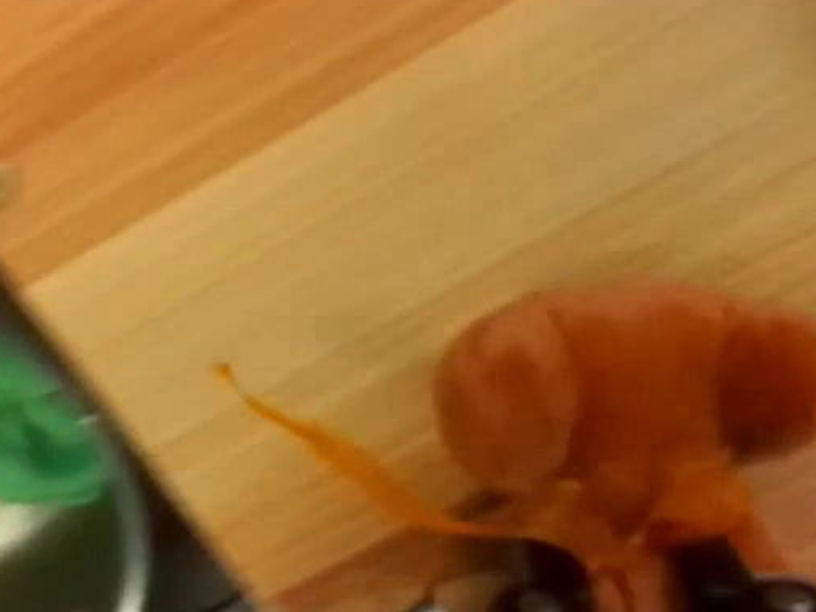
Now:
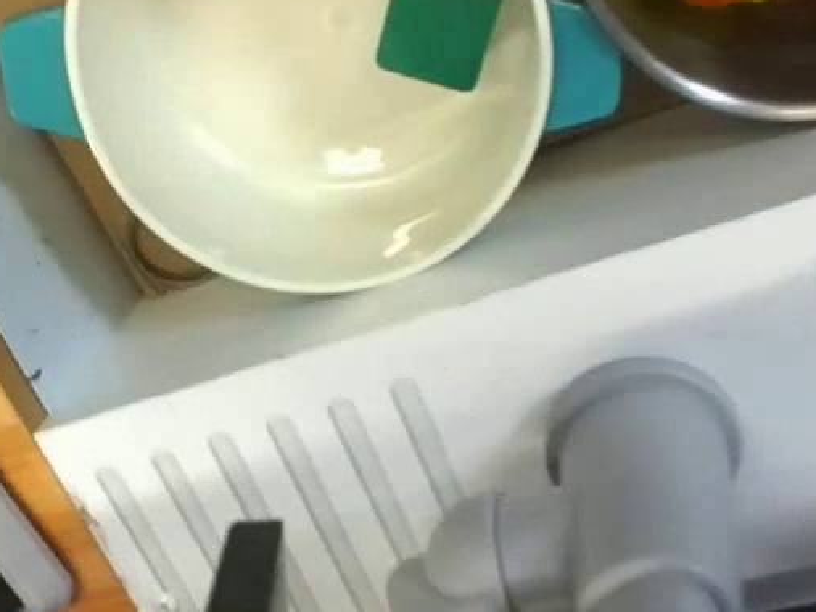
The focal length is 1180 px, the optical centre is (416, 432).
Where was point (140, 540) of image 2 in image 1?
out of view
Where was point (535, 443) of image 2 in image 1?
out of view
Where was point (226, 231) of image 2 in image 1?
out of view
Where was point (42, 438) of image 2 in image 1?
out of view
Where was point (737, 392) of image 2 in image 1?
out of view
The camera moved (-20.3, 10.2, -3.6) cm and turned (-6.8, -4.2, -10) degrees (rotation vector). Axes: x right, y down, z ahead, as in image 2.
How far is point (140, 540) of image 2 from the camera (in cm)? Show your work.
In image 1: out of view, so can't triangulate
Depth ≈ 34.8 cm
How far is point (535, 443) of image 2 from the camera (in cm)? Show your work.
In image 1: out of view, so can't triangulate
Depth ≈ 31.3 cm
